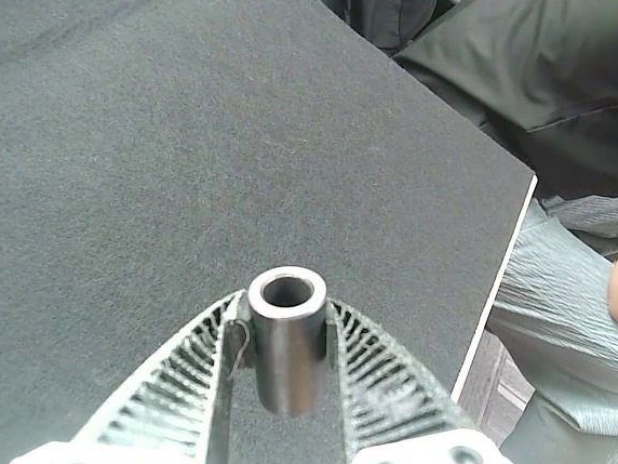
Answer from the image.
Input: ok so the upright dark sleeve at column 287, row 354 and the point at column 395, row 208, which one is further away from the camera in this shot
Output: It's the point at column 395, row 208.
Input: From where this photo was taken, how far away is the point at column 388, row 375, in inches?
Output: Depth: 3.9 inches.
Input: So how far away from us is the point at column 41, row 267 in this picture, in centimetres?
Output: Close to 22.6 centimetres.
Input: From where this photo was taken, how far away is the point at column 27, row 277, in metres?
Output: Somewhere near 0.222 metres.
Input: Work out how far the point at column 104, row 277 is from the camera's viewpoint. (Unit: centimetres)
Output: The camera is 23.5 centimetres from the point at column 104, row 277.
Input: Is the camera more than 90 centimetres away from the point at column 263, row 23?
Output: Nope.
